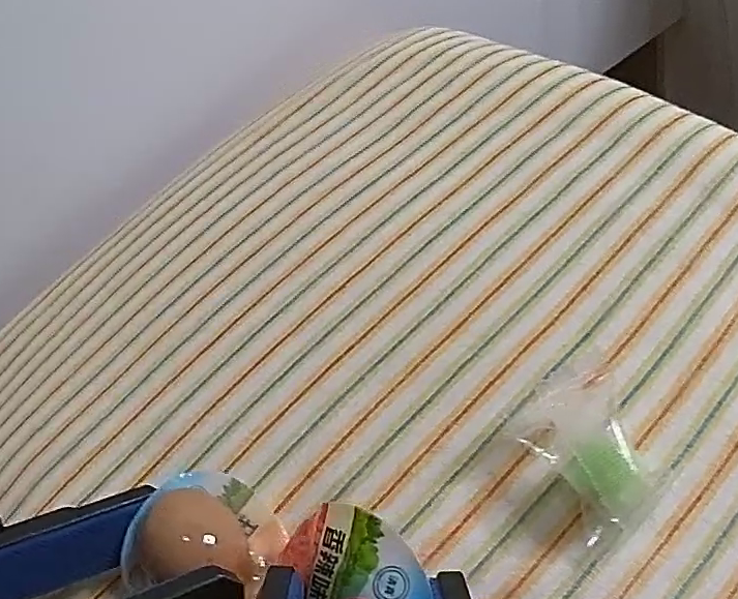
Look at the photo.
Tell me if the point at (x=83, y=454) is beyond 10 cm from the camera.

Yes

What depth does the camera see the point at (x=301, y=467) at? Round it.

15 cm, roughly.

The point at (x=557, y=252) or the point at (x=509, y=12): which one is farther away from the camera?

Looks like the point at (x=509, y=12).

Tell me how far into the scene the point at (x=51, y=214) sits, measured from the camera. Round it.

Depth: 24 cm.

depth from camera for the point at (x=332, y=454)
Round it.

Close to 15 cm.

